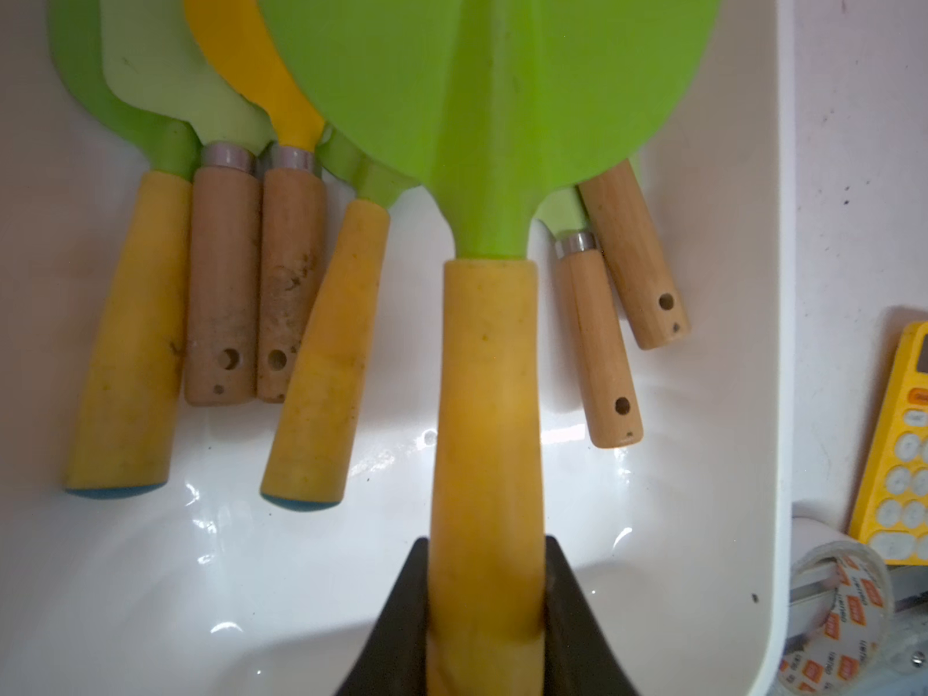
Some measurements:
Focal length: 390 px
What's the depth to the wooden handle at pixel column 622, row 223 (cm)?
16.0 cm
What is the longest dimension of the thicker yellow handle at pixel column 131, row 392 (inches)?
3.9 in
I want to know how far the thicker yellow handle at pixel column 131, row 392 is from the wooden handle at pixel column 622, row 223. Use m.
0.183 m
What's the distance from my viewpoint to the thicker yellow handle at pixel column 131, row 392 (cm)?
12.2 cm
